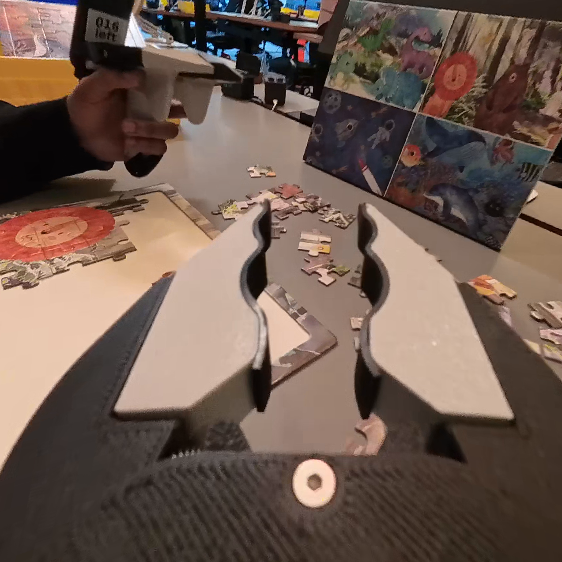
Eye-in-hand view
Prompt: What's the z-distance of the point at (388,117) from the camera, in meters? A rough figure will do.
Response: 0.41 meters.

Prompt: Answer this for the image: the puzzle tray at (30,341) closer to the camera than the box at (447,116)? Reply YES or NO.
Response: YES.

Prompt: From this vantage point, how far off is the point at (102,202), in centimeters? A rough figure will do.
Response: 39 centimeters.

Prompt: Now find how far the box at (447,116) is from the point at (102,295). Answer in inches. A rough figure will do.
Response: 15 inches.

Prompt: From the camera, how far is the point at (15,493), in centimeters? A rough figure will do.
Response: 6 centimeters.

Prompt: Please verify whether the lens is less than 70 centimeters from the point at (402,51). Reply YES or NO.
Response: YES.

